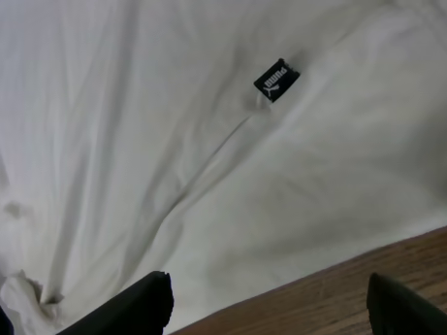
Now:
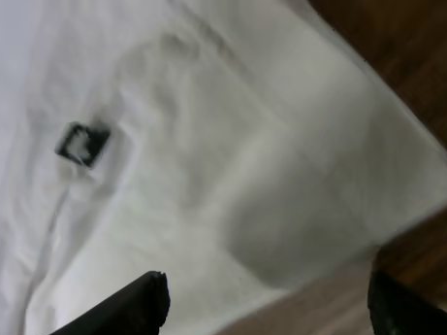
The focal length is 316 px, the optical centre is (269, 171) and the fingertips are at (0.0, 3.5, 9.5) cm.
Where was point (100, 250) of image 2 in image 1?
[245, 177]
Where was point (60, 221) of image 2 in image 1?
[227, 146]
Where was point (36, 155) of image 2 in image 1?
[227, 87]
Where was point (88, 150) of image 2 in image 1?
[279, 85]
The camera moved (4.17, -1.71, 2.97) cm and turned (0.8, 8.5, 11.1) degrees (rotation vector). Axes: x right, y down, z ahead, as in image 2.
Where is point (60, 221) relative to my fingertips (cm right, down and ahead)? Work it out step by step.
In image 1: (227, 146)
Lens distortion: small
Corrected for the turn = (227, 146) rotated by (-0.8, -8.5, -11.1) degrees = (175, 163)
Disparity in x = 175 - 60 = 115 px
Pixels from centre = 175 - 269 = -94 px
Depth = (focal length * move right - pixels from centre * move ahead) / disparity = (316 * 4.17 - (-94) * 2.97) / 115 = (1317.72 - (-279.18)) / 115 = 1596.9 / 115 = 13.9 cm
Right of the camera = (x - centre x) * depth / focal length = (60 - 269) * 13.9 / 316 = -9.2 cm
Down from the camera = (y - centre y) * depth / focal length = (221 - 171) * 13.9 / 316 = 2.2 cm
From the fingertips = (right, down, depth) - fingertips = (-9.2, 2.2, 13.9) - (0.0, 3.5, 9.5) = (-9.2, -1.3, 4.4) cm
Between the fingers? no
